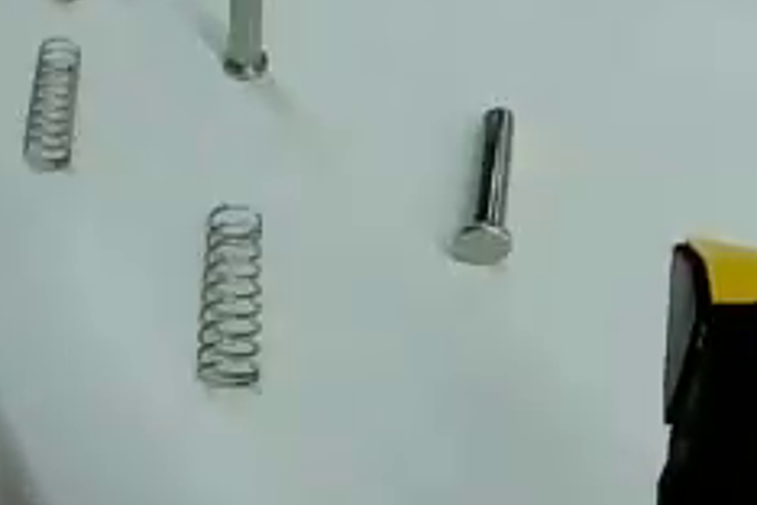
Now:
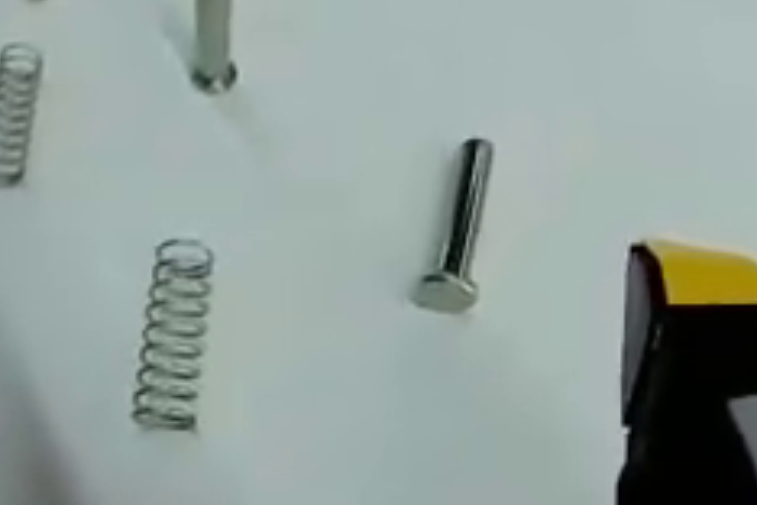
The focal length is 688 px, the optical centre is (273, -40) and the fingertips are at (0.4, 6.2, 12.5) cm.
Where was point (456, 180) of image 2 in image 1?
[482, 145]
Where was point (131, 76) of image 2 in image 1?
[165, 65]
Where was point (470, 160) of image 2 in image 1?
[494, 127]
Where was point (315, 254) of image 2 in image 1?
[355, 216]
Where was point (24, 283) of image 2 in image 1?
[73, 257]
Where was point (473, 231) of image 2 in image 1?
[502, 189]
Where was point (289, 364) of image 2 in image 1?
[340, 317]
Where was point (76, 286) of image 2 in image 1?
[123, 258]
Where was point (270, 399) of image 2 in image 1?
[324, 351]
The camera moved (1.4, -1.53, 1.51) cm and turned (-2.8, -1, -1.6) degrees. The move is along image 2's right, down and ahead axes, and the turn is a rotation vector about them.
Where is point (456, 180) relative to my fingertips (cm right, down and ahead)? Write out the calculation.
In image 1: (482, 145)
Lens distortion: large, but it mostly cancels out here
With the camera's turn undone = (482, 145) rotated by (2.8, 1, 1.6) degrees = (488, 116)
Shift in y = 116 - 180 = -64 px
Pixels from centre = 116 - (-40) = 156 px
Depth = (focal length * move down - pixels from centre * move ahead) / shift = (688 * (-1.53) - 156 * 1.51) / (-64) = (-1052.64 - 235.56) / (-64) = -1288.2 / (-64) = 20.1 cm
Right of the camera ~ 5.7 cm
Down from the camera ~ 6.9 cm
Offset = (right, down, depth) - fingertips = (5.7, 6.9, 20.1) - (0.4, 6.2, 12.5) = (5.3, 0.7, 7.6) cm
Between the fingers? no
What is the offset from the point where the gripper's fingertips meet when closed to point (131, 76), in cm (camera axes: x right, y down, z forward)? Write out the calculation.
In image 1: (165, 65)
Lens distortion: small
With the camera's turn undone = (165, 65) rotated by (2.8, 1, 1.6) degrees = (175, 28)
Shift in y = 28 - 76 = -48 px
Pixels from centre = 28 - (-40) = 68 px
Depth = (focal length * move down - pixels from centre * move ahead) / shift = (688 * (-1.53) - 68 * 1.51) / (-48) = (-1052.64 - 102.68) / (-48) = -1155.32 / (-48) = 24.1 cm
Right of the camera ~ -5.1 cm
Down from the camera ~ 4.1 cm
Offset = (right, down, depth) - fingertips = (-5.1, 4.1, 24.1) - (0.4, 6.2, 12.5) = (-5.5, -2.1, 11.6) cm
Between the fingers? no
